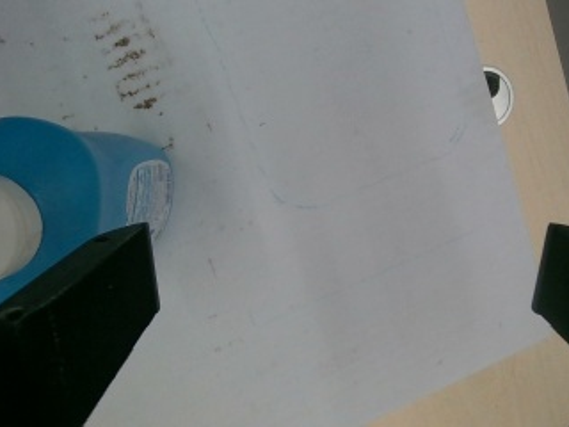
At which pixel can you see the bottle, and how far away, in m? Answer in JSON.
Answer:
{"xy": [84, 191], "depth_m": 0.137}

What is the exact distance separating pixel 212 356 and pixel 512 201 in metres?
0.285

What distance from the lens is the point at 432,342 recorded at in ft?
1.081

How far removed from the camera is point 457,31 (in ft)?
1.002

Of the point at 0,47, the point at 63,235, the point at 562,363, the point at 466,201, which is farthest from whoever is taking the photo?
the point at 562,363

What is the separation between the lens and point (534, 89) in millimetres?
336

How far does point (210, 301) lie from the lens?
307 mm

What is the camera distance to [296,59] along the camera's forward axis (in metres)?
0.296

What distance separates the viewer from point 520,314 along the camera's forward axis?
1.101ft

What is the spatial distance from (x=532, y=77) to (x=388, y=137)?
156 mm

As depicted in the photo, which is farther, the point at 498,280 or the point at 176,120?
the point at 498,280

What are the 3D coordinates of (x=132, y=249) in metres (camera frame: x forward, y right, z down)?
(0.086, -0.033, 0.008)

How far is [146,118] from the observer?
0.289 m

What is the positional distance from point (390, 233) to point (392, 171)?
0.051 metres

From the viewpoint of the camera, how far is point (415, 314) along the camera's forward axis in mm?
325

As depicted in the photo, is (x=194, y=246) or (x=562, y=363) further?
(x=562, y=363)

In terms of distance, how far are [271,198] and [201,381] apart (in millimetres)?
156

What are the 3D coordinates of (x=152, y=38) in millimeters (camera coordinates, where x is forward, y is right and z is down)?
(284, -95, -127)
